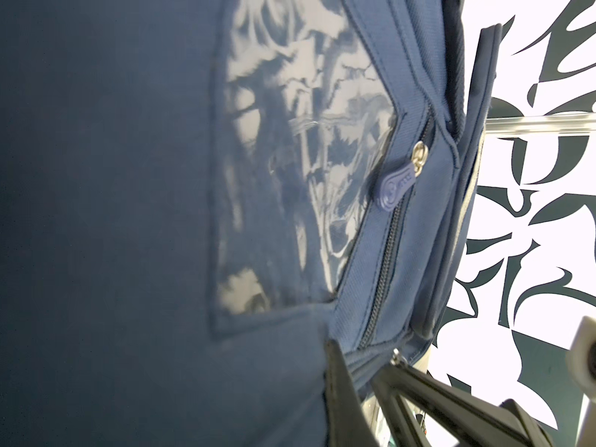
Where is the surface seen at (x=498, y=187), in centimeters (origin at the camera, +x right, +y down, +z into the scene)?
(53.8, -9.1, 63.3)

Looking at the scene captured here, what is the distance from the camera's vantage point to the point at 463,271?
26.46 inches

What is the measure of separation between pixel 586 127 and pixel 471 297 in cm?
45.9

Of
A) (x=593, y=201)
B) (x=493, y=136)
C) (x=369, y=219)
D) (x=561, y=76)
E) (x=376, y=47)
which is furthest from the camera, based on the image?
(x=493, y=136)

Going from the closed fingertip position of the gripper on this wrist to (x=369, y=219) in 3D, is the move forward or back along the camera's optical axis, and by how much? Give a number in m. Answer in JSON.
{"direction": "forward", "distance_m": 0.026}

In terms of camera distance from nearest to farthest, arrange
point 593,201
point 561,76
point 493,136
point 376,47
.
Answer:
1. point 376,47
2. point 561,76
3. point 593,201
4. point 493,136

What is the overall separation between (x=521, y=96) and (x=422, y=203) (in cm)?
63.4

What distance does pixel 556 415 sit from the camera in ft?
1.744

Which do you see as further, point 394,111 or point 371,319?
point 371,319

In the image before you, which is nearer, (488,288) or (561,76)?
(561,76)

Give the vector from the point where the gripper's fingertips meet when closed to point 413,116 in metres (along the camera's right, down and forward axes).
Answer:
(0.052, -0.097, 0.023)

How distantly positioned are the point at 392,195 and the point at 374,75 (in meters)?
0.049

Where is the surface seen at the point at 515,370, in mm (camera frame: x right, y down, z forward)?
(527, 334, 583)

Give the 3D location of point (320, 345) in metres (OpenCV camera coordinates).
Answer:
(0.011, 0.052, 0.115)

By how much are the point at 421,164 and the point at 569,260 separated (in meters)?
0.698

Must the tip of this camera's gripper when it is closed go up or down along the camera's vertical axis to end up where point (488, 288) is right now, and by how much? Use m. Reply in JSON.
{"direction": "down", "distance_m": 0.112}

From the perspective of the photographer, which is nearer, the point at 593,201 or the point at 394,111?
the point at 394,111

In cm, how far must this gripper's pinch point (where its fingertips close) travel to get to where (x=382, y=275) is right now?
6.1

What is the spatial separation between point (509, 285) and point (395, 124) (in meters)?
0.718

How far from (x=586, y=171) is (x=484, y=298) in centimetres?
35.8

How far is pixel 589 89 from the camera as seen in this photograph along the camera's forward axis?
1.485ft

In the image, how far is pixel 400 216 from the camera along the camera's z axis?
132 mm

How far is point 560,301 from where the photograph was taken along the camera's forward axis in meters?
0.541

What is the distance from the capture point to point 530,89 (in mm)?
493

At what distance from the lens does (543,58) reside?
0.413m

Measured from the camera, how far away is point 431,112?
12.5cm

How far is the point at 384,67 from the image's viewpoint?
0.099 meters
